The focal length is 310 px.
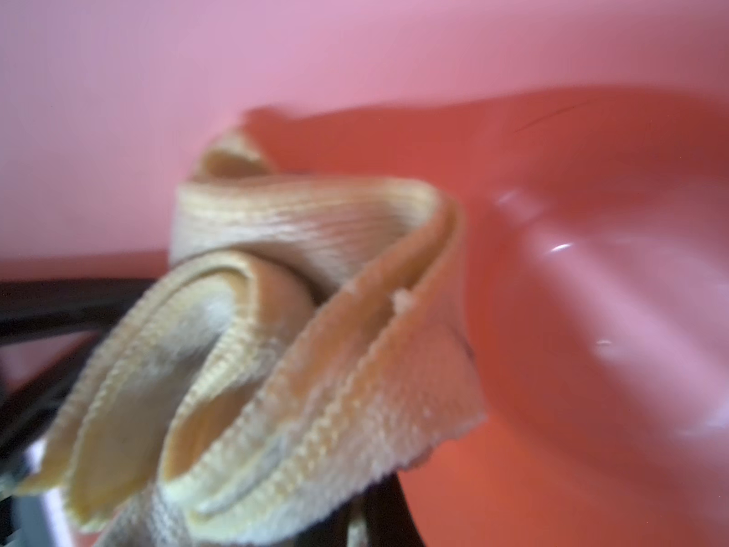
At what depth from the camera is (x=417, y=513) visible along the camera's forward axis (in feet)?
0.545

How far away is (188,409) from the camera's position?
0.075m

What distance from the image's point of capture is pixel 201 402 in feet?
0.247

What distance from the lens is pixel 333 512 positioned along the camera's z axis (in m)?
0.063

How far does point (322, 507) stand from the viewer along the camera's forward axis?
6.5cm

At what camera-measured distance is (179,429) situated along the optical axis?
74 millimetres

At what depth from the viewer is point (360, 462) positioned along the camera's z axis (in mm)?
67
